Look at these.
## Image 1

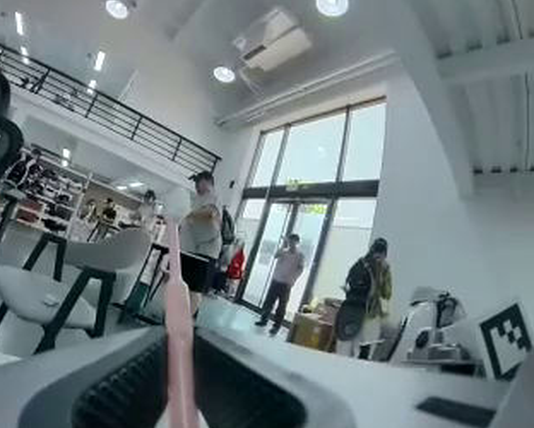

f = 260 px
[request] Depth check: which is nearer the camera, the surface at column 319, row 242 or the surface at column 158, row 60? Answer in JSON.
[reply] {"answer": "surface at column 319, row 242"}
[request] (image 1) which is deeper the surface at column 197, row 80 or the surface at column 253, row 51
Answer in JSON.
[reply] {"answer": "surface at column 197, row 80"}
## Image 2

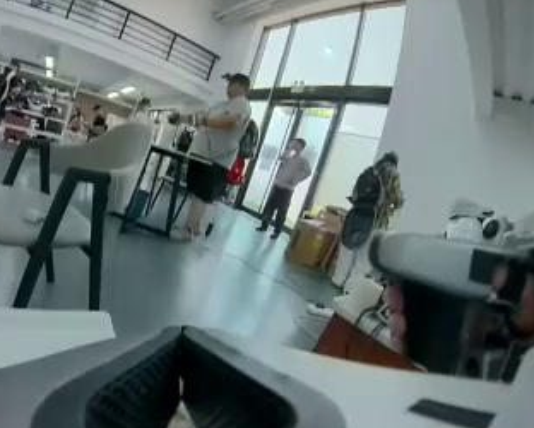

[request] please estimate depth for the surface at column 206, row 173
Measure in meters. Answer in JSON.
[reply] {"answer_m": 2.15}
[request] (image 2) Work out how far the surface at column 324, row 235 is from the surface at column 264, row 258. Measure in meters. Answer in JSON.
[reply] {"answer_m": 0.83}
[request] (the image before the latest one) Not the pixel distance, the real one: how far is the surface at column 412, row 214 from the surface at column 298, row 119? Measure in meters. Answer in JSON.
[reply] {"answer_m": 3.68}
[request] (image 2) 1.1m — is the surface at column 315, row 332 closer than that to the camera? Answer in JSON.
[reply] {"answer": false}
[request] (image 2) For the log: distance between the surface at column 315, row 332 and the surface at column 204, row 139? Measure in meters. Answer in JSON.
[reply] {"answer_m": 1.69}
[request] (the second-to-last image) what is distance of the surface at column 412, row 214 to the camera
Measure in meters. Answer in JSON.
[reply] {"answer_m": 3.41}
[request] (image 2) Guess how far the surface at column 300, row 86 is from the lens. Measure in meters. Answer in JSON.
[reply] {"answer_m": 4.83}
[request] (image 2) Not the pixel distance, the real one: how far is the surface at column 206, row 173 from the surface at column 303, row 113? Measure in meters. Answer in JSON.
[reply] {"answer_m": 3.34}
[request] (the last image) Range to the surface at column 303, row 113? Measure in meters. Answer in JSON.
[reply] {"answer_m": 4.85}
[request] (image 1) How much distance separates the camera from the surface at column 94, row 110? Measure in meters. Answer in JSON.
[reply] {"answer_m": 4.86}
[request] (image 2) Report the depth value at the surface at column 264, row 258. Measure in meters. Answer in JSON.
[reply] {"answer_m": 2.74}
